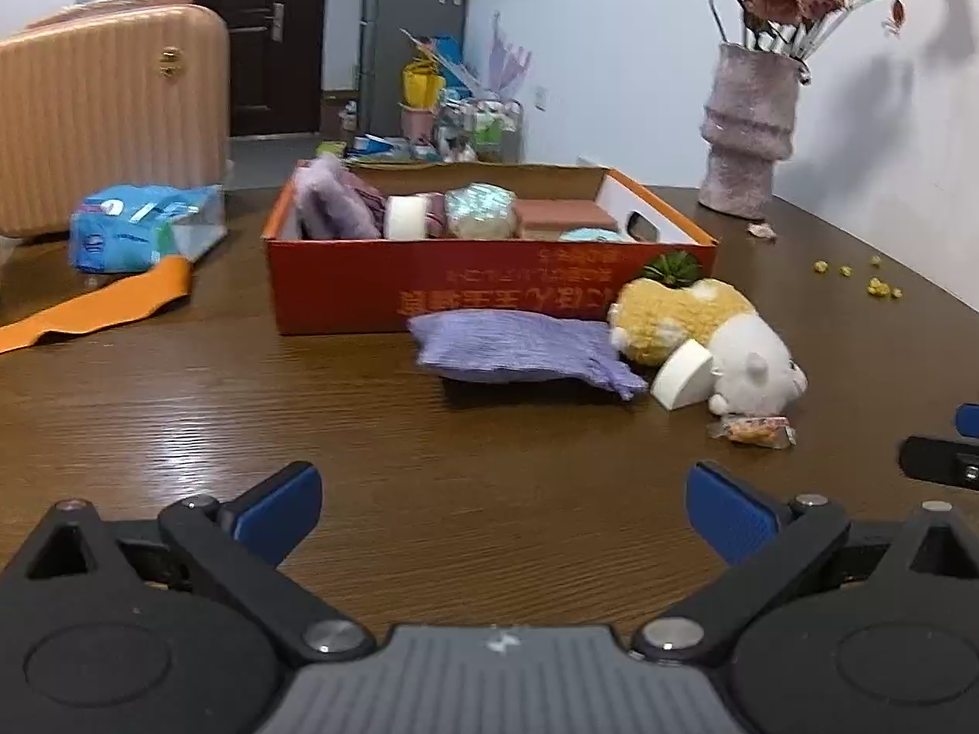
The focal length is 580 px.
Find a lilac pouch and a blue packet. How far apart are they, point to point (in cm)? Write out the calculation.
Lilac pouch: pixel (484, 347), depth ≈ 33.2 cm
Blue packet: pixel (122, 227), depth ≈ 43.0 cm
Gap in the image plane ≈ 34.4 cm
Depth gap = 43.0 - 33.2 = 9.8 cm
Total distance = sqrt(gap in the image plane^2 + depth gap^2) = sqrt(34.4^2 + 9.8^2) = 35.8 cm
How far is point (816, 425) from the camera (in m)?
0.348
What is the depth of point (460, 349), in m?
0.326
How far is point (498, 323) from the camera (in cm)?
35.1
